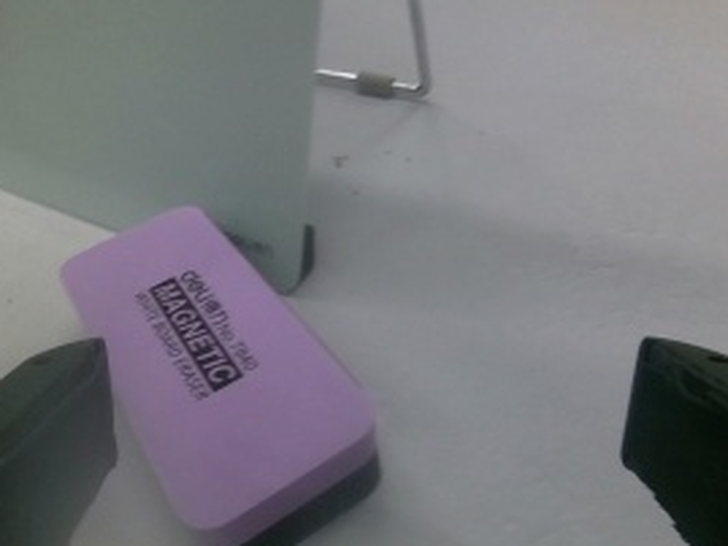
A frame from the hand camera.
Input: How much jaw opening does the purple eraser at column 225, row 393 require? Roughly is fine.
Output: About 5 cm, judging by the image.
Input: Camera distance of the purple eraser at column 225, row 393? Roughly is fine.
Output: The purple eraser at column 225, row 393 sits about 14 cm away.
